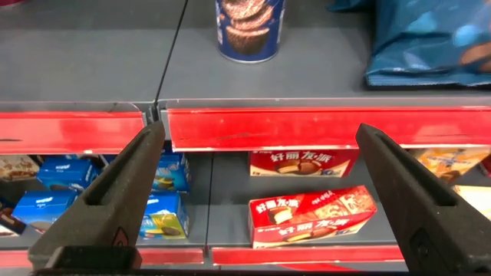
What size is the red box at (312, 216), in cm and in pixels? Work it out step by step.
True span ≈ 24.5 cm
Edge pixels: (250, 225), (376, 208)
Span in the image = √((376 - 250)² + (225 - 208)²) = 127 px
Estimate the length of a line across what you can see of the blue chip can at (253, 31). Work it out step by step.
True span ≈ 6.3 cm
Edge pixels: (217, 31), (281, 31)
Span in the image = 281 - 217 = 64 px
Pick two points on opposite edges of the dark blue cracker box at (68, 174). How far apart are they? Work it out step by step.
True span ≈ 6.0 cm
Edge pixels: (68, 187), (69, 159)
Span in the image = √((69 - 68)² + (187 - 159)²) = 28 px
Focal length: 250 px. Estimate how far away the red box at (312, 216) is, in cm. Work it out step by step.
Depth = focal length · true span / span in the image = 250 · 24.5 / 127 = 48.2 cm
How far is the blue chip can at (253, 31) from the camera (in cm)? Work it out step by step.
Depth = focal length · true span / span in the image = 250 · 6.3 / 64 = 24.6 cm
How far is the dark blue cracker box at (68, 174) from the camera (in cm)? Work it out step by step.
Depth = focal length · true span / span in the image = 250 · 6.0 / 28 = 53.6 cm
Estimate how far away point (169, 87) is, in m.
0.232
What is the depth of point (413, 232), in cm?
8.1
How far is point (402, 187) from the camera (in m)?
0.088
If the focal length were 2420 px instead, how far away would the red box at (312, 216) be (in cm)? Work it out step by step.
Depth = focal length · true span / span in the image = 2420 · 24.5 / 127 = 466.9 cm
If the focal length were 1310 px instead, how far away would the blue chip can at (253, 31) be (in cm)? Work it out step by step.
Depth = focal length · true span / span in the image = 1310 · 6.3 / 64 = 129.0 cm
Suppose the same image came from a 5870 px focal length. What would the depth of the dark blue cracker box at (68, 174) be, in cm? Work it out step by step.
Depth = focal length · true span / span in the image = 5870 · 6.0 / 28 = 1257.9 cm
